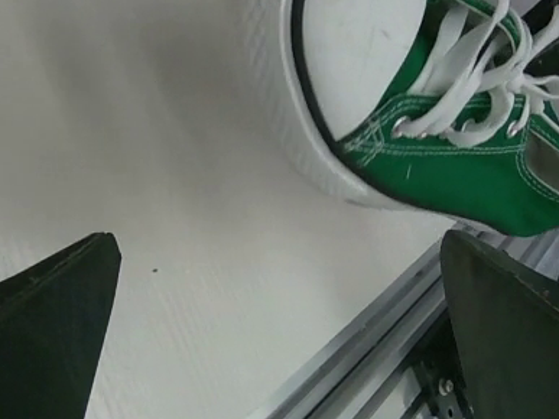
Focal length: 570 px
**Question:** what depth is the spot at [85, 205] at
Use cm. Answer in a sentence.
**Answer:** The spot at [85, 205] appears at a camera distance of 26.6 cm.

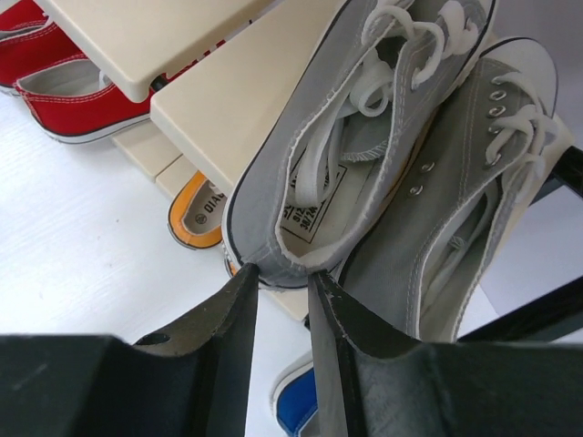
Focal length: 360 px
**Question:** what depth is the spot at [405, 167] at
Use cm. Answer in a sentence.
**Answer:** The spot at [405, 167] appears at a camera distance of 20.5 cm.

